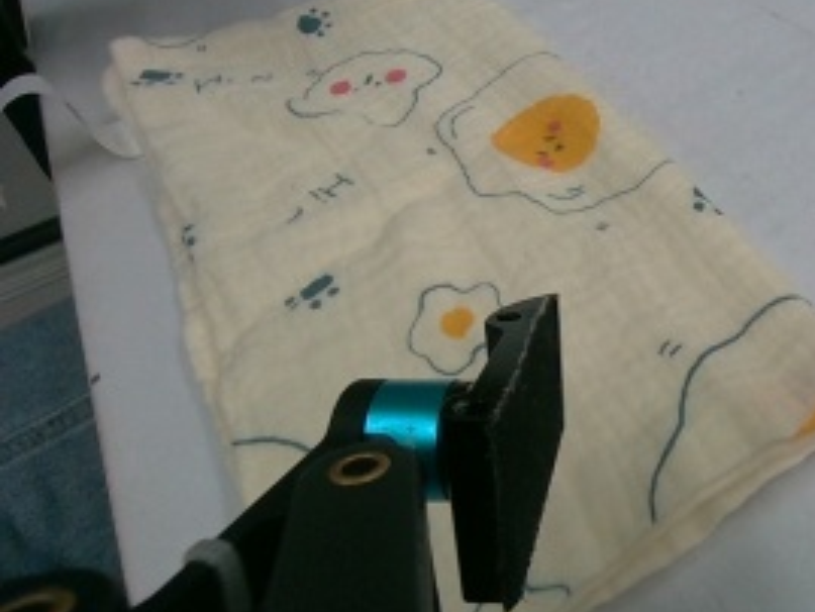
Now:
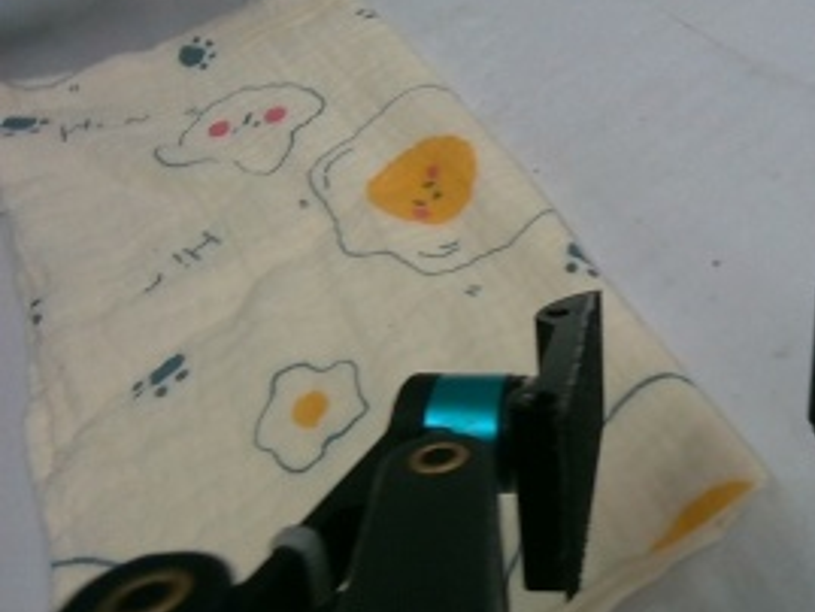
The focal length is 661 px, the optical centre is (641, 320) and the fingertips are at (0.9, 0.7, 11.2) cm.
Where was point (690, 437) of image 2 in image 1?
out of view
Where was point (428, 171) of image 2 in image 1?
[549, 126]
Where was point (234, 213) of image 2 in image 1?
[365, 158]
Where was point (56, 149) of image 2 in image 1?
[191, 100]
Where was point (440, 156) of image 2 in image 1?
[562, 112]
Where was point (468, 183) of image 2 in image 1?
[591, 135]
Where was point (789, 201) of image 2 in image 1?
out of view
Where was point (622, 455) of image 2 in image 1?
[758, 361]
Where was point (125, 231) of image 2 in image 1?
[261, 172]
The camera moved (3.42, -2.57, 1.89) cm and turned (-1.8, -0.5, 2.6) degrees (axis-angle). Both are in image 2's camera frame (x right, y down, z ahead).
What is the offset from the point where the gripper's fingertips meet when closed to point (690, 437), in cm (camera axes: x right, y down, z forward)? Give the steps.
In image 1: out of view, so can't triangulate
Estimated depth ≈ 14.5 cm
Right of the camera = (x - centre x) · depth / focal length = (690 - 641) · 14.5 / 661 = 1.1 cm
Down from the camera = (y - centre y) · depth / focal length = (437 - 320) · 14.5 / 661 = 2.6 cm
From the fingertips = (right, down, depth) - fingertips = (1.1, 2.6, 14.5) - (0.9, 0.7, 11.2) = (0.2, 1.9, 3.3) cm
Would the fingertips close on that exact spot? no
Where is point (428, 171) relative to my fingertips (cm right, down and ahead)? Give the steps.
In image 1: (549, 126)
Lens distortion: small
Without the rotation = (549, 126) rotated by (1.8, 0.5, -2.6) degrees = (545, 108)
Disparity in x = 545 - 428 = 117 px
Pixels from centre = 545 - 641 = -96 px
Depth = (focal length · move right - pixels from centre · move ahead) / disparity = (661 · 3.42 - (-96) · 1.89) / 117 = (2260.62 - (-181.44)) / 117 = 2442.06 / 117 = 20.9 cm
Right of the camera = (x - centre x) · depth / focal length = (428 - 641) · 20.9 / 661 = -6.7 cm
Down from the camera = (y - centre y) · depth / focal length = (171 - 320) · 20.9 / 661 = -4.7 cm
From the fingertips = (right, down, depth) - fingertips = (-6.7, -4.7, 20.9) - (0.9, 0.7, 11.2) = (-7.6, -5.4, 9.7) cm
Would the fingertips close on that exact spot? no
